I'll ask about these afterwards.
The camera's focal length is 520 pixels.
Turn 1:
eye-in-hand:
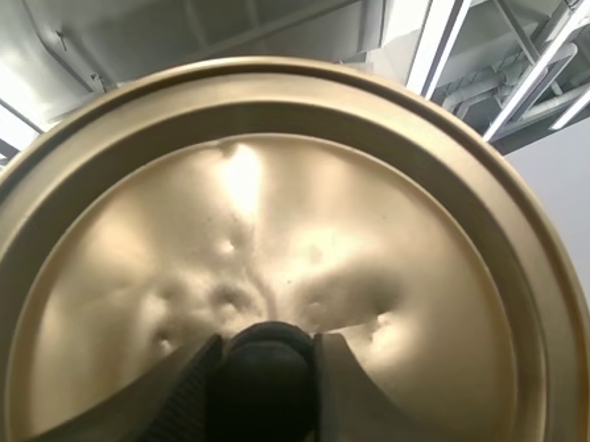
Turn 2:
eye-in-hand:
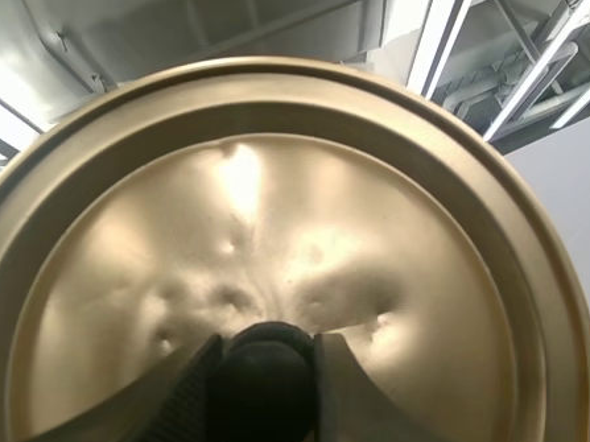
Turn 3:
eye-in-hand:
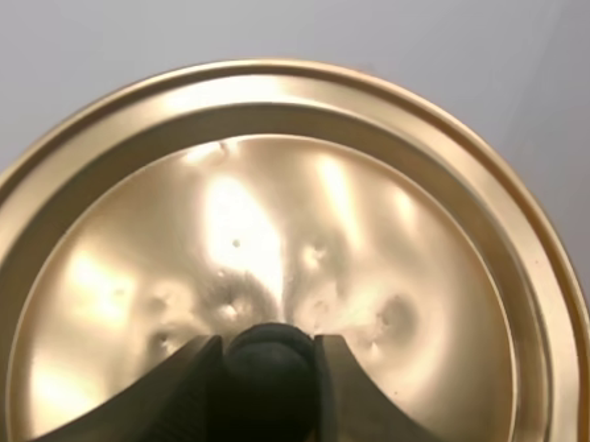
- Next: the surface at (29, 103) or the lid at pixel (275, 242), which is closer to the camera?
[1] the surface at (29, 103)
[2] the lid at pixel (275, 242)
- 2
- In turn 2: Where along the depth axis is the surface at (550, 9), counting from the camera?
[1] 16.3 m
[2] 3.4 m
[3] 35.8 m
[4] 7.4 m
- 2
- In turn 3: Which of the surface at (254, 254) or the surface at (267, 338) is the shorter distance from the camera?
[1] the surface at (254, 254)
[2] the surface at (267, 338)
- 2
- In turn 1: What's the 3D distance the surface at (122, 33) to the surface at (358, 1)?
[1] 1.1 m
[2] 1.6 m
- 1
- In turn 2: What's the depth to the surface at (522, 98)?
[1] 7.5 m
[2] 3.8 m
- 2
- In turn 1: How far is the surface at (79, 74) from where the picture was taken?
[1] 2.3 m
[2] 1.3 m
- 1
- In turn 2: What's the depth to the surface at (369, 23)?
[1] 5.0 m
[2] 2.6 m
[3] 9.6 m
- 2
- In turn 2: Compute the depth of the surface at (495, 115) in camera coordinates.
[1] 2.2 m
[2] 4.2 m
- 2
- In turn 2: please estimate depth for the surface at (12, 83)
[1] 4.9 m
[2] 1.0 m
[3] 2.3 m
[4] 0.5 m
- 3
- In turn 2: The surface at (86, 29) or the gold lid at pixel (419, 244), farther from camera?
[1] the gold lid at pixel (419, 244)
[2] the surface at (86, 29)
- 2
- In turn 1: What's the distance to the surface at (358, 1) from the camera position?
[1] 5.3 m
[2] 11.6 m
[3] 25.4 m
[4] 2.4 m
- 4
